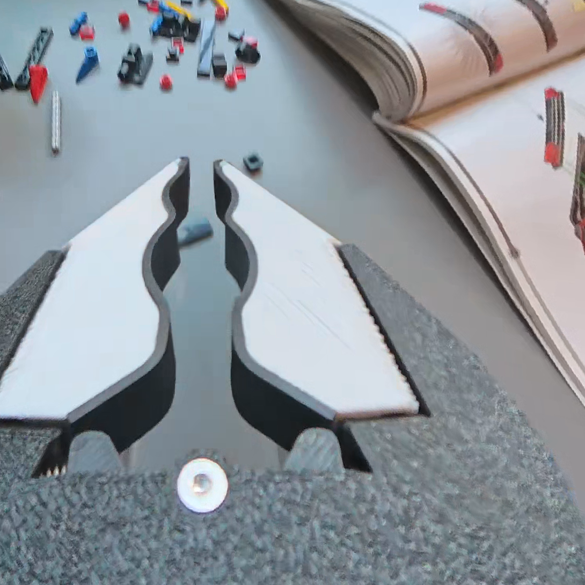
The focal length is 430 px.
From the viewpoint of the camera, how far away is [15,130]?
0.199 metres

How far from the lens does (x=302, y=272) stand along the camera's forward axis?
0.304 feet

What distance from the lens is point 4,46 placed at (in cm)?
21.0

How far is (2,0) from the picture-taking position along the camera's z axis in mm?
219

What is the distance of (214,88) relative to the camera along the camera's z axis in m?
0.233
